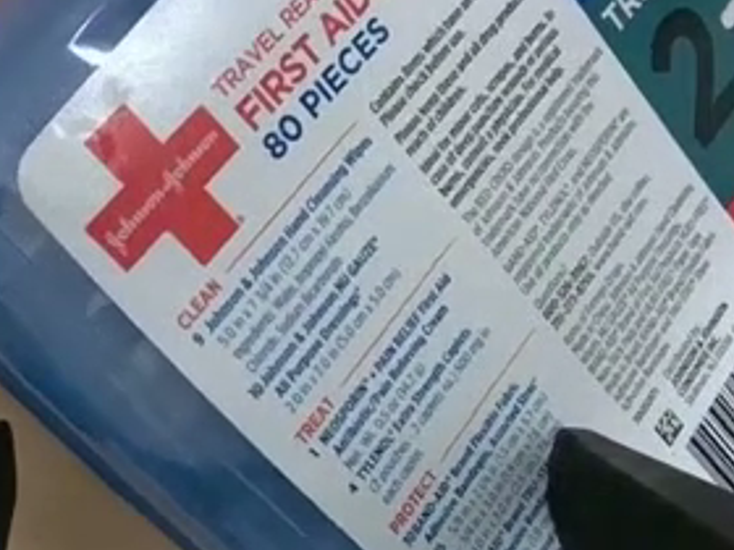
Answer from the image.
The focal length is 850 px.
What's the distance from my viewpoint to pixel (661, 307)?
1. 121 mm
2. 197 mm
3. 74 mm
1
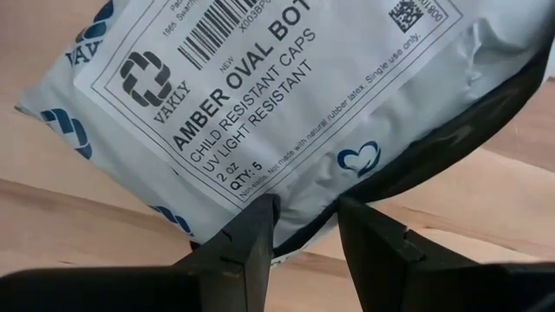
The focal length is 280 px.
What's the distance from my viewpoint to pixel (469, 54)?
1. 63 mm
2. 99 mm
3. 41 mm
2
